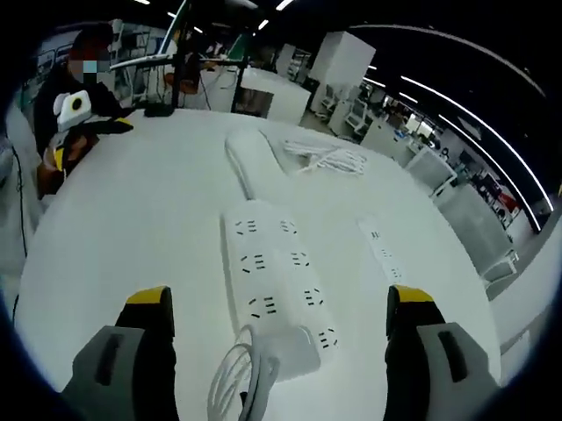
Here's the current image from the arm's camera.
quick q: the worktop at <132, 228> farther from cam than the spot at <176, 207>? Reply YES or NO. NO
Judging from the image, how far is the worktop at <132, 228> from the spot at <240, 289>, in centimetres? 15.7 cm
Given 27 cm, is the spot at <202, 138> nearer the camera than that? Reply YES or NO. NO
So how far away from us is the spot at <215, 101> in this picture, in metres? 1.554 m
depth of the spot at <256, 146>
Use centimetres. 40.7 cm
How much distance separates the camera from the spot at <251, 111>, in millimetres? 2054 mm
